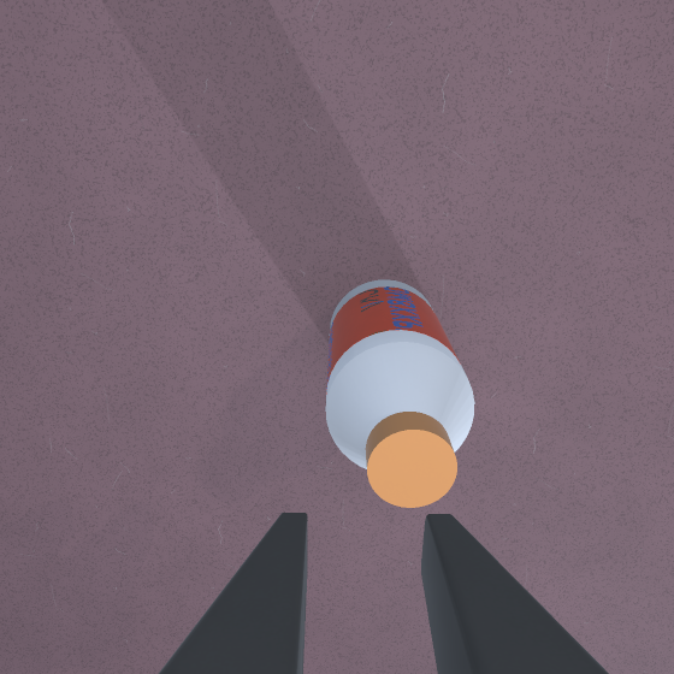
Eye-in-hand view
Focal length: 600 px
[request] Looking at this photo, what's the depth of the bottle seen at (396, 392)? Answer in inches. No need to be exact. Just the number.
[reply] 8
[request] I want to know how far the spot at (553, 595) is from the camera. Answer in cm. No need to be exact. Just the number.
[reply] 39
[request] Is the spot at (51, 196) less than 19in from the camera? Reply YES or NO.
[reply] YES.
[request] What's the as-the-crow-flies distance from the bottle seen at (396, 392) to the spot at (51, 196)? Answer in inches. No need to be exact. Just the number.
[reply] 8
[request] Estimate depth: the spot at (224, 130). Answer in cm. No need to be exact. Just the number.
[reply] 29
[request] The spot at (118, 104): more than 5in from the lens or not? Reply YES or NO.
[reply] YES.
